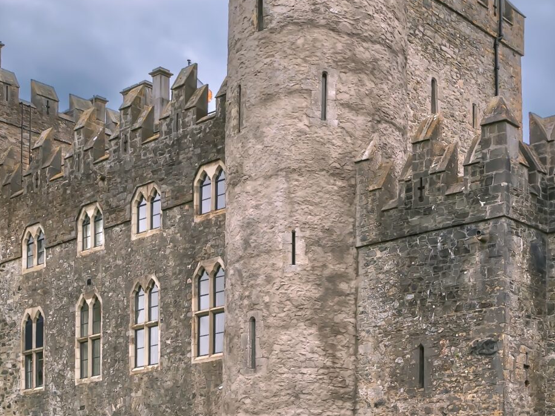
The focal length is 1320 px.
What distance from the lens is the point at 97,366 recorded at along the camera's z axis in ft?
120

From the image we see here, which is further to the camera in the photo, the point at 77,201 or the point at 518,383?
the point at 77,201

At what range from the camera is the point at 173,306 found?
1348 inches

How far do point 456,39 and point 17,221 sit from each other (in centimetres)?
1478

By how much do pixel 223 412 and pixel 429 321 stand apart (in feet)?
17.5

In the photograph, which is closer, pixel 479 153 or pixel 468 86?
pixel 479 153

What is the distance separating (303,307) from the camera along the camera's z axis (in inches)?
1146

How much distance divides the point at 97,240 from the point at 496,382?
14617 millimetres

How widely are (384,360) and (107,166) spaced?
12.1m

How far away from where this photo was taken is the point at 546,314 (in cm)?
2749

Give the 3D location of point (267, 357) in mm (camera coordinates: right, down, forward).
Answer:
(-213, 3253, 29086)

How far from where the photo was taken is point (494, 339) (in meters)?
26.6

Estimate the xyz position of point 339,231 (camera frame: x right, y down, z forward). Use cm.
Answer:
(139, 52, 2961)

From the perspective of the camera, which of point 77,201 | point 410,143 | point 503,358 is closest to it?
point 503,358

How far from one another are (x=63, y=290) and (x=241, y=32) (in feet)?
36.1

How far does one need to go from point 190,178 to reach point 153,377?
5205mm

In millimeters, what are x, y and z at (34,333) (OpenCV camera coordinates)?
(-7193, 3692, 39275)

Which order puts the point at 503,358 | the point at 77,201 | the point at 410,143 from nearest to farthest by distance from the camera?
1. the point at 503,358
2. the point at 410,143
3. the point at 77,201

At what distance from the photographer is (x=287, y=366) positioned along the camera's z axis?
94.8ft

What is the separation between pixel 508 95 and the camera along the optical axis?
37.8 meters

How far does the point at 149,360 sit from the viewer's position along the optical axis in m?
34.8

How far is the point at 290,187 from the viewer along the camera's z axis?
1165 inches

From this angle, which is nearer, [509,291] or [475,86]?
[509,291]
